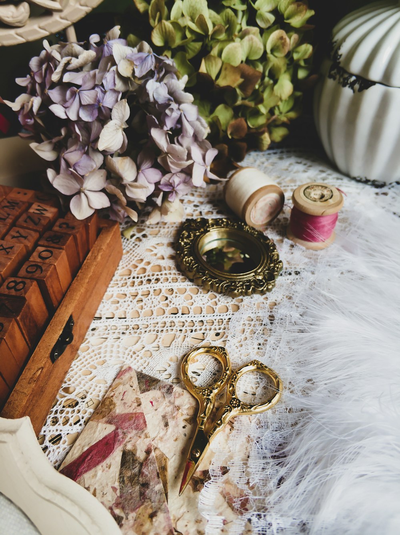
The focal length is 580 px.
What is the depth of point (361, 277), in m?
0.37
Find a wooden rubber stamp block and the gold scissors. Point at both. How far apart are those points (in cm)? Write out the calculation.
Wooden rubber stamp block: at (44, 281), depth ~ 30.5 cm
Gold scissors: at (224, 411), depth ~ 29.8 cm
Offset in the image plane ~ 11.4 cm
Depth offset = 30.5 - 29.8 = 0.7 cm
Total distance = sqrt(offset in the image plane**2 + depth offset**2) = sqrt(11.4**2 + 0.7**2) = 11.4 cm
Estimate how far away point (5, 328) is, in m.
0.28
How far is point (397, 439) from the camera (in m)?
0.28
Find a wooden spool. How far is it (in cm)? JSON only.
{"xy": [316, 207], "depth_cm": 37.5}
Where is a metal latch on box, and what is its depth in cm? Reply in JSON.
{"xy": [63, 340], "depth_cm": 31.1}
